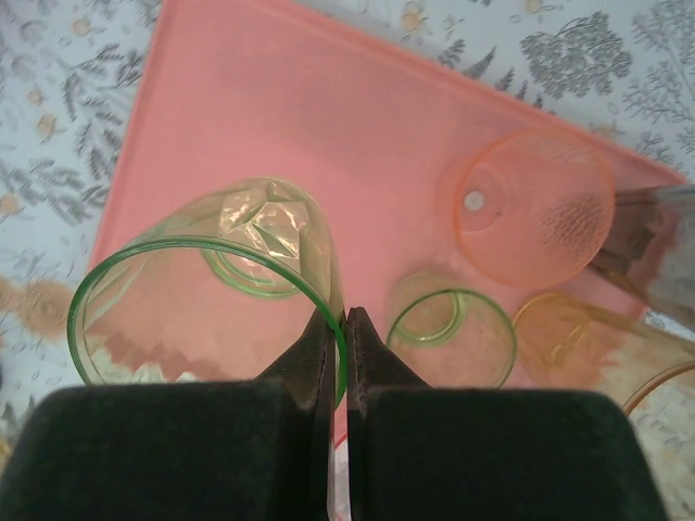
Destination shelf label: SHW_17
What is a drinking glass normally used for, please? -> It is normally used for holding beverages so that someone can drink them.
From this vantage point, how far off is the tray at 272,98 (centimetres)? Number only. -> 28.0
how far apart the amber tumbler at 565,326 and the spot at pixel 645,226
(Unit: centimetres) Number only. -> 7.1
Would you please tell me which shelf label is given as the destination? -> SHW_17
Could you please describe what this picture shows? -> A dark two-fingered gripper holds a clear, green-rimmed glass above a pink tray with several other tinted glasses, on a surface with a floral and leaf pattern.
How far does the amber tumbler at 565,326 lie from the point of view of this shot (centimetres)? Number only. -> 25.6
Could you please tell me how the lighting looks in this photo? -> Rather dim and soft
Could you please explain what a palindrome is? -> A palindrome is a word or phrase that reads the same forwards and backwards, such as "level".
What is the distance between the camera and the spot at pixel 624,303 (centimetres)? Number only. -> 31.6
